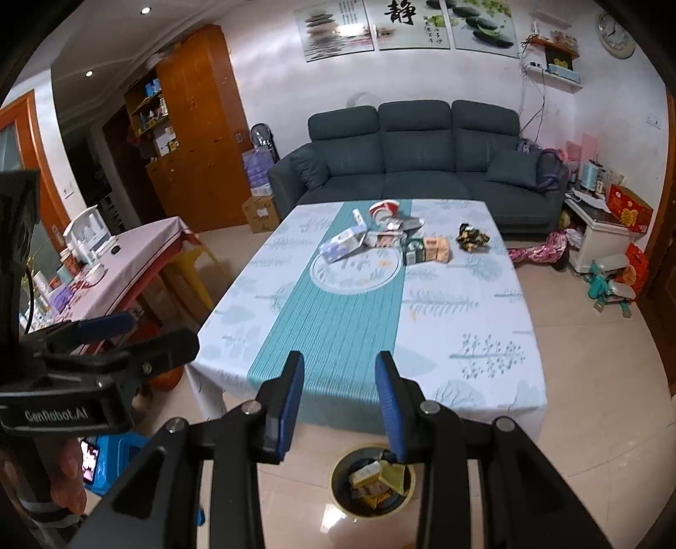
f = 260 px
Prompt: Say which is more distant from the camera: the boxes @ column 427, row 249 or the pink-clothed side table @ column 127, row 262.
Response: pink-clothed side table

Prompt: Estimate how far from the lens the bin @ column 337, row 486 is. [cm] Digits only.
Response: 59.7

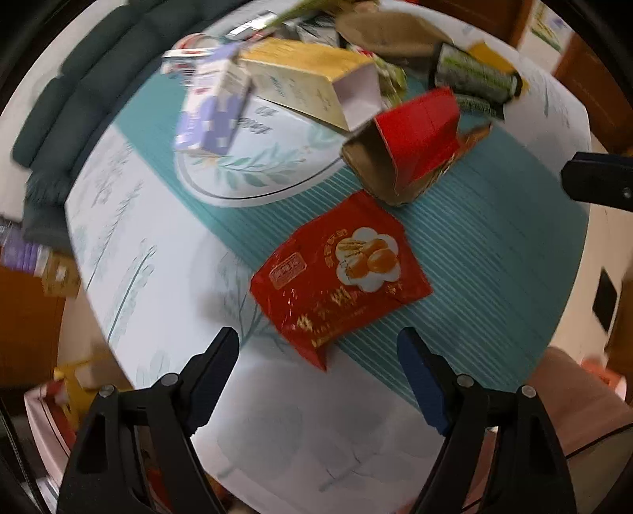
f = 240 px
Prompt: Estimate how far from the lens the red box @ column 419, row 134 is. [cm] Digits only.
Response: 10.7

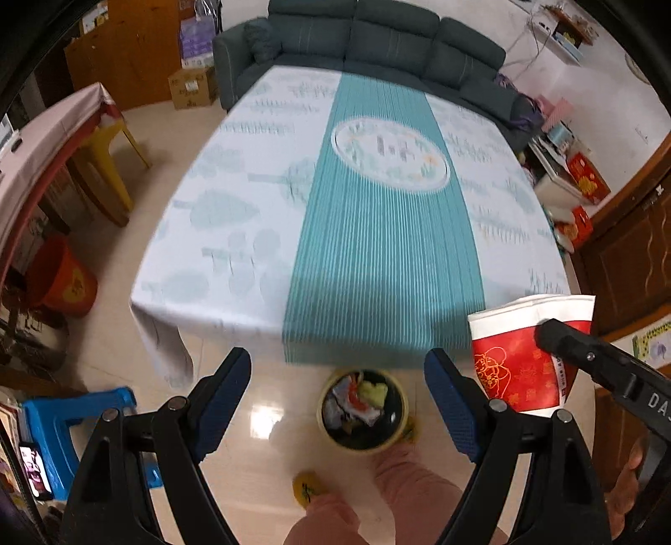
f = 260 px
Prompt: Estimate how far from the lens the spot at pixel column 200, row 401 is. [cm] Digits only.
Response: 7.2

